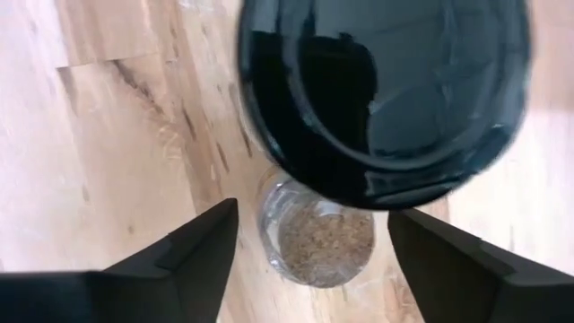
Need the closer of the point at [226, 230] and the point at [429, 206] to the camera.
=> The point at [226, 230].
Pick the farther one: the point at [264, 59] or the point at [250, 277].
=> The point at [250, 277].
ok so the point at [236, 130] and the point at [440, 144], which one is further away from the camera in this shot
=> The point at [236, 130].
The point at [479, 273] — depth? (in centimeters)
=> 6.3 centimetres.
How far does the point at [479, 273] sit from the point at [226, 230]? (in centimeters)
=> 6.6 centimetres.
Find the real distance, not the image one, between the point at [250, 277] and the point at [264, 59]. (in centimeters)
=> 13.3 centimetres.
Please give distance of the point at [440, 144] from the point at [236, 130]. (in centimeters)
=> 11.0 centimetres.
